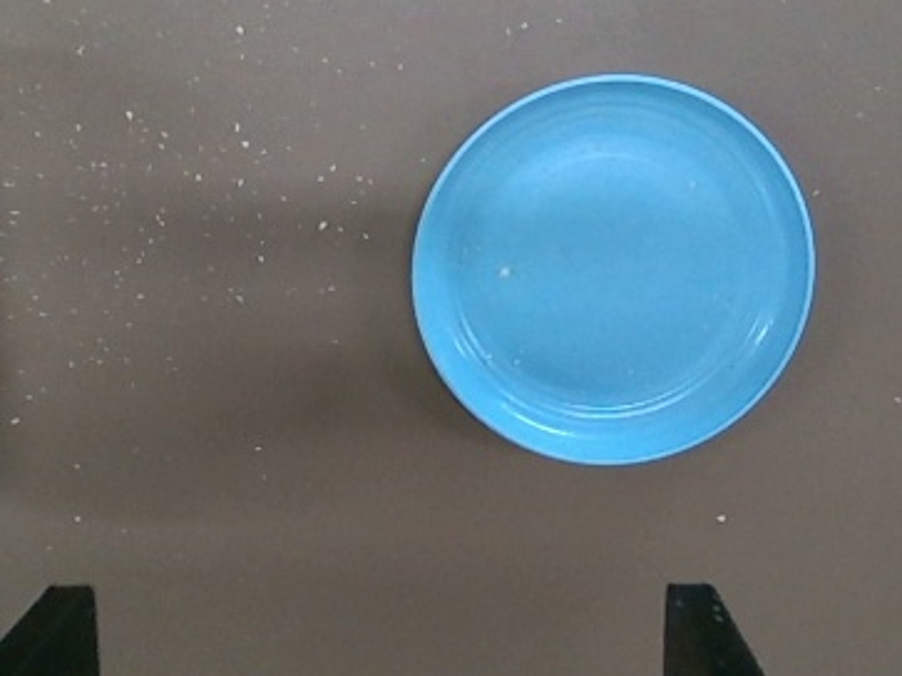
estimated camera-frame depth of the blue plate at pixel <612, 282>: 49.4 centimeters
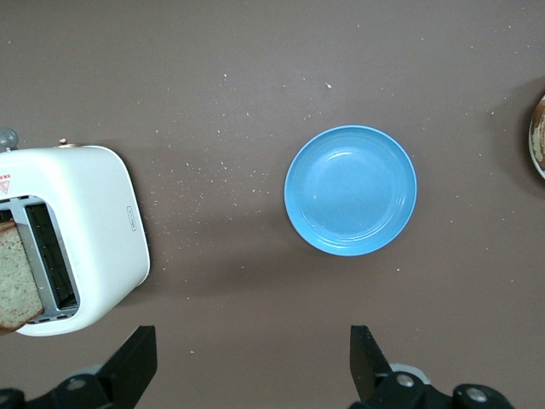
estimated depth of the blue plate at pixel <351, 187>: 51.0 centimeters
